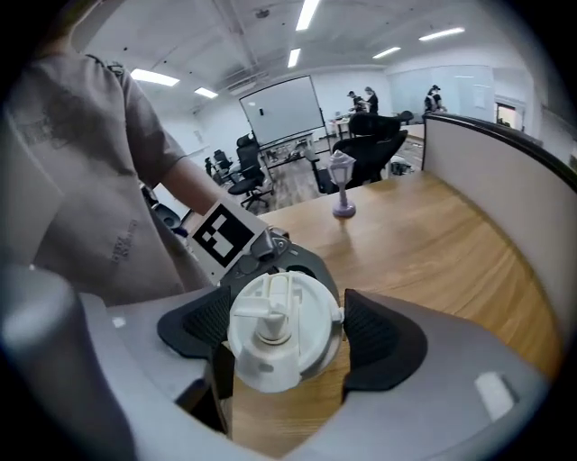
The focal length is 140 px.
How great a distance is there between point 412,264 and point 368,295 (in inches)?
11.38

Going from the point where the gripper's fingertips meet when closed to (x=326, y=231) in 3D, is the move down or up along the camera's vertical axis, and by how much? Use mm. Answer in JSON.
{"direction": "up", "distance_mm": 32}

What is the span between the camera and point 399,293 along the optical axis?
207 millimetres

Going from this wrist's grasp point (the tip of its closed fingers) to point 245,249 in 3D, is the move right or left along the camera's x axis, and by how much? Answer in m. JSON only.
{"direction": "left", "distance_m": 0.039}

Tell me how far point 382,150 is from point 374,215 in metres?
0.576

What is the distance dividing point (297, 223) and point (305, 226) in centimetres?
3.5

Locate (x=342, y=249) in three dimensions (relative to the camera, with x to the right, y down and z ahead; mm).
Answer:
(139, 64, 332)

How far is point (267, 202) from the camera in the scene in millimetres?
2231

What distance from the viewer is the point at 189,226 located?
2.752 metres

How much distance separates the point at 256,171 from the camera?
197.3 cm

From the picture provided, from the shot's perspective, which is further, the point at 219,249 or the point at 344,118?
the point at 344,118

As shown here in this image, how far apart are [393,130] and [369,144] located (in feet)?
0.484

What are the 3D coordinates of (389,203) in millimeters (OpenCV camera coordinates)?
(342, -73, 390)

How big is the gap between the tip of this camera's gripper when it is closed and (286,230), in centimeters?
34.8

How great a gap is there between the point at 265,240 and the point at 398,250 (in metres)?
0.321

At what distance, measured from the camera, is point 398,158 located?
1.798 metres

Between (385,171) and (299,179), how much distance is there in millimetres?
1544

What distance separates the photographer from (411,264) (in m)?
0.236

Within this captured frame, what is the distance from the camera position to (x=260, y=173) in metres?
2.033

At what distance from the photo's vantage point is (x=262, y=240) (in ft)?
0.476

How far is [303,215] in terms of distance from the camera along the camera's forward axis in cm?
48.1

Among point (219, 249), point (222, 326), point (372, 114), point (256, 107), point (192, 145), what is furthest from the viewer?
point (192, 145)

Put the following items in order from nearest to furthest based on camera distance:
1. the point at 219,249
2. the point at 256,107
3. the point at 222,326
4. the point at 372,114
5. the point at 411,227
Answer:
the point at 222,326 < the point at 219,249 < the point at 411,227 < the point at 372,114 < the point at 256,107

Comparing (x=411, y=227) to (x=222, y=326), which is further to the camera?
(x=411, y=227)

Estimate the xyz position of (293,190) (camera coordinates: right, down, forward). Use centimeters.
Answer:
(9.9, -61.2, 235.9)

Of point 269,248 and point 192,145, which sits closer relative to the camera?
point 269,248

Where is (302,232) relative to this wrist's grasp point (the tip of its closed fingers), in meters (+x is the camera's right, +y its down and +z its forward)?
(0.053, -0.028, 0.314)
